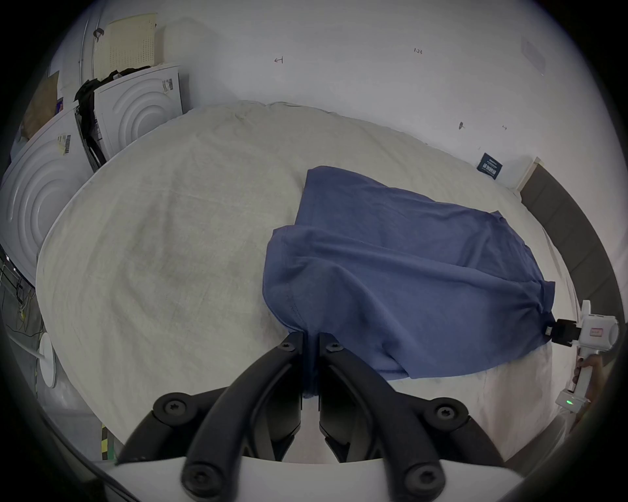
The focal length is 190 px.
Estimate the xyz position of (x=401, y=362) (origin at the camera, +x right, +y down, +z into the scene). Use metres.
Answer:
(0.079, 0.100, 0.137)

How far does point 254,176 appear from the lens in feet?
0.924

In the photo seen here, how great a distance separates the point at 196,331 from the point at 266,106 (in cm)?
92.5

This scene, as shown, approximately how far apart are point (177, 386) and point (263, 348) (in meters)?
0.096

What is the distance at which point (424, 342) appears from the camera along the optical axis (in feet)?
0.505

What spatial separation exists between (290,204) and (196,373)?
0.229 meters

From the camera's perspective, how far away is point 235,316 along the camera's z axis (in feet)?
0.524

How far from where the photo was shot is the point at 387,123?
75.3cm

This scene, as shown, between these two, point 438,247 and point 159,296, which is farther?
point 438,247

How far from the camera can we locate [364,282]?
7.18 inches

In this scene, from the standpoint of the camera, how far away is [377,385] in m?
0.054

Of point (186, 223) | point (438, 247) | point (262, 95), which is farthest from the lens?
point (262, 95)

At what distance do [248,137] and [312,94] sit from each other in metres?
0.629

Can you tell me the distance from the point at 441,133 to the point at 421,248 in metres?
0.933

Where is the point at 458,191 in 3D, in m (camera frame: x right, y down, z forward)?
(0.396, -0.167, 0.396)

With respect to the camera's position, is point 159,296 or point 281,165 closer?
point 159,296

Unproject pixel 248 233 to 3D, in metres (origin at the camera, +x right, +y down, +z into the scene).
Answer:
(-0.080, -0.023, 0.216)

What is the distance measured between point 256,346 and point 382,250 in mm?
163

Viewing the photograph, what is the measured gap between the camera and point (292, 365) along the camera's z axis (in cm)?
7.3

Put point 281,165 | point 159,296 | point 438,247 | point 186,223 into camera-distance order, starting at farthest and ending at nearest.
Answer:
1. point 281,165
2. point 438,247
3. point 186,223
4. point 159,296

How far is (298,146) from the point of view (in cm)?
37.4

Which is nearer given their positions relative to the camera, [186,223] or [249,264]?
[249,264]

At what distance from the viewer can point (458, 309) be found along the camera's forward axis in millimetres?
178
